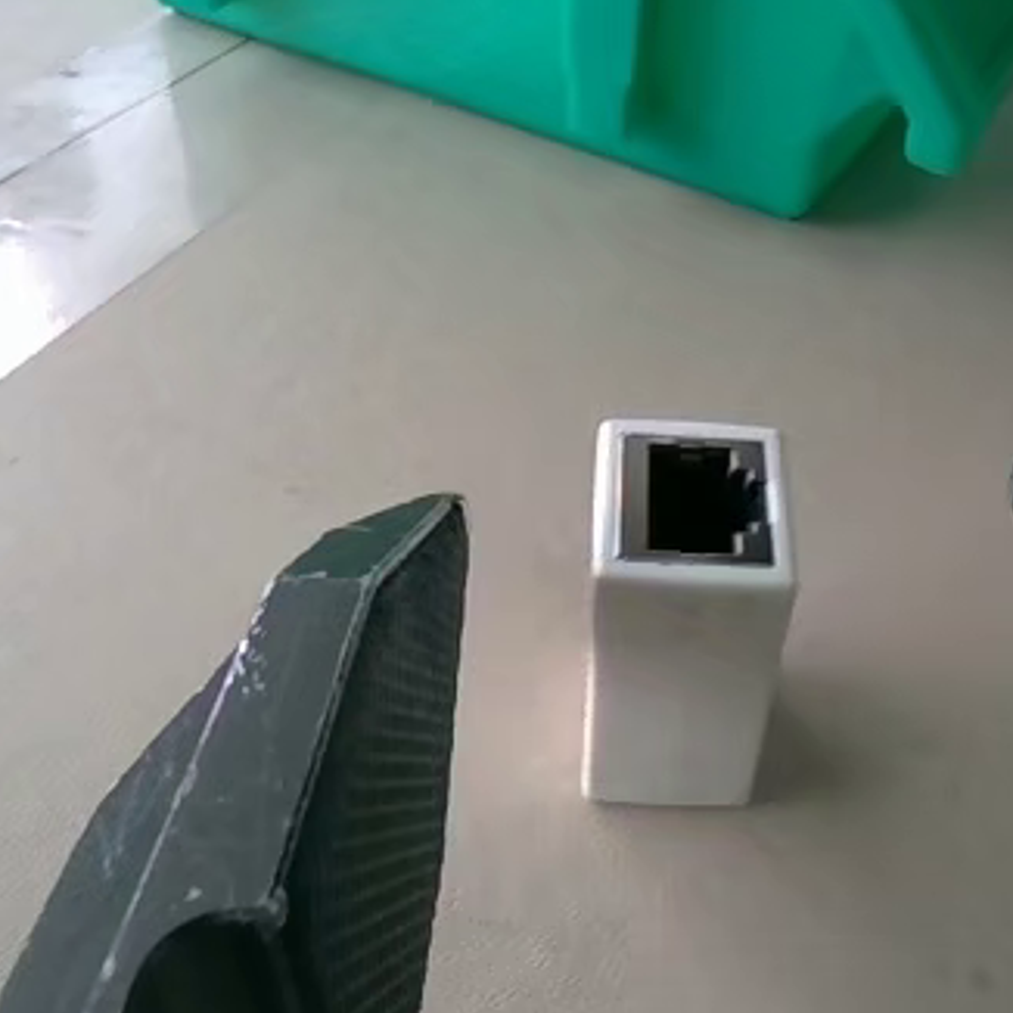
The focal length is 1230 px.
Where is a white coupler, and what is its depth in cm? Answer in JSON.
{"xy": [691, 604], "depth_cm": 10.8}
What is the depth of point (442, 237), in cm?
20.4
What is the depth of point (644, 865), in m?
0.123
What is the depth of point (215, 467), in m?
0.163
